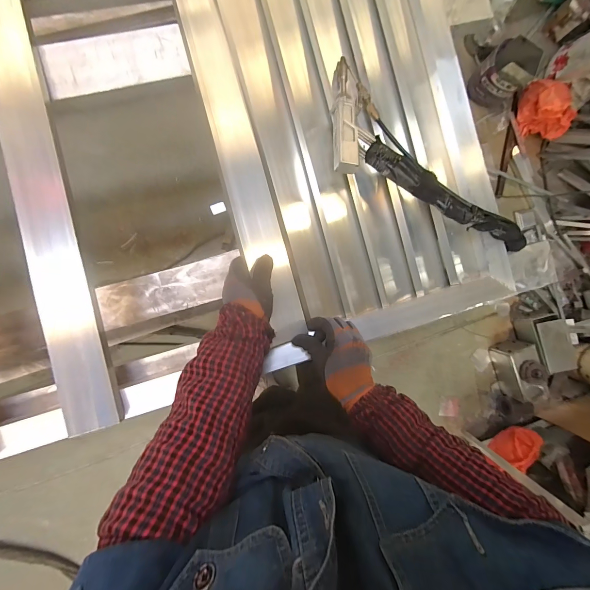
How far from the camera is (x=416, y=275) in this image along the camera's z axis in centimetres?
60.5

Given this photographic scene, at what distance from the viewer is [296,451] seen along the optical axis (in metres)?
0.35

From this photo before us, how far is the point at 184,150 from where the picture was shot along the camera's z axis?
1.28 meters

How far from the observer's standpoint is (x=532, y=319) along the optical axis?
54.19 inches

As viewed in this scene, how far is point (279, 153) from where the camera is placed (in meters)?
0.58

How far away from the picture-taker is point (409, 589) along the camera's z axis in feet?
0.66

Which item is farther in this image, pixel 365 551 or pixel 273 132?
pixel 273 132

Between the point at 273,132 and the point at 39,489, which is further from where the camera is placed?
the point at 39,489

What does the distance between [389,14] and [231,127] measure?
1.365 feet

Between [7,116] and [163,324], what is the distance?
1.741 feet

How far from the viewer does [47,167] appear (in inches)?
20.25

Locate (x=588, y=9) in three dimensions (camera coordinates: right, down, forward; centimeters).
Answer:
(131.5, -128.0, 123.7)

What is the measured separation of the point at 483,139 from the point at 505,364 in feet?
3.69

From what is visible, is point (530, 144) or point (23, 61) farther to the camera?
point (530, 144)

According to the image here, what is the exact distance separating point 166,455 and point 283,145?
1.776 ft

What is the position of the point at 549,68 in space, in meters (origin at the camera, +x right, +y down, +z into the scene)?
(1.261, -1.125, 1.394)

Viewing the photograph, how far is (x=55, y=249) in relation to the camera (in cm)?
51.9

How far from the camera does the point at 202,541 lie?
30.3cm

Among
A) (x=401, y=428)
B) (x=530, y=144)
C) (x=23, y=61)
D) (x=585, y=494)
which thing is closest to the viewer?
(x=401, y=428)

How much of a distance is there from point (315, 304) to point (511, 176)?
1444 mm

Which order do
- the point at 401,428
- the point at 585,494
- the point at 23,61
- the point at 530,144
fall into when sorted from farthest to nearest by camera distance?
the point at 530,144, the point at 585,494, the point at 23,61, the point at 401,428

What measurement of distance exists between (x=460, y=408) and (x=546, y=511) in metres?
1.31

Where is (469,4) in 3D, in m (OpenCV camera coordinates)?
(0.380, -0.631, 0.611)
